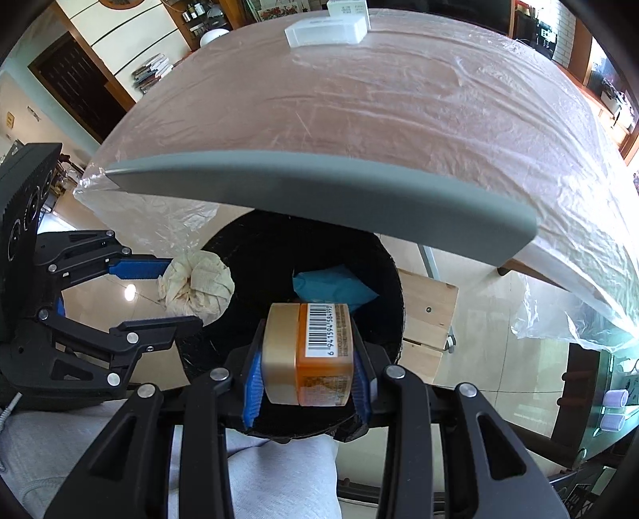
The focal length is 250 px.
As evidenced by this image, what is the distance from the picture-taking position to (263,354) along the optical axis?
0.314ft

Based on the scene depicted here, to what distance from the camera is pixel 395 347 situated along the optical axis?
192 millimetres

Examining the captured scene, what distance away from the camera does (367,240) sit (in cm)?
22.0

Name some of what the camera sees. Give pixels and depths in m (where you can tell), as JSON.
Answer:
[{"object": "white box", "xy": [328, 29]}, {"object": "wooden stool", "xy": [427, 319], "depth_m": 0.392}, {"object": "barcode label", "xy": [315, 355], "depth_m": 0.096}, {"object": "plastic-covered table", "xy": [380, 104], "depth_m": 0.117}]

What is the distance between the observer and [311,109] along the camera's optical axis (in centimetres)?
12.8

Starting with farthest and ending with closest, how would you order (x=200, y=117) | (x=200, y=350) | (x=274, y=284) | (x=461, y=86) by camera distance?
(x=274, y=284) > (x=200, y=350) > (x=200, y=117) > (x=461, y=86)

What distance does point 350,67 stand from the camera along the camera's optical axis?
0.141 m

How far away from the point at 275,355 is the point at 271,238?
0.203 metres

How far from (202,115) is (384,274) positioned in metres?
0.216

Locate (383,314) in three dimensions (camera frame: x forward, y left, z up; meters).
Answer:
(0.233, -0.075, -0.044)

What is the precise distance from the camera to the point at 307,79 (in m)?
0.144

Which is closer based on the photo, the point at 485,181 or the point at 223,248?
the point at 485,181

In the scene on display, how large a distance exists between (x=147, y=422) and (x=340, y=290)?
0.237m

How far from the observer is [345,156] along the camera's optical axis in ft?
0.356

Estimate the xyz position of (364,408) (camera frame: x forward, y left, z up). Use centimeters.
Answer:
(6.9, -1.8, -4.5)

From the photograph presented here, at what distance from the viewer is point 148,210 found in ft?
1.251

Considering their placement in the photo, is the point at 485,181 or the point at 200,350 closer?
the point at 485,181

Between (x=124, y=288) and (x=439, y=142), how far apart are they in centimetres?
168.9
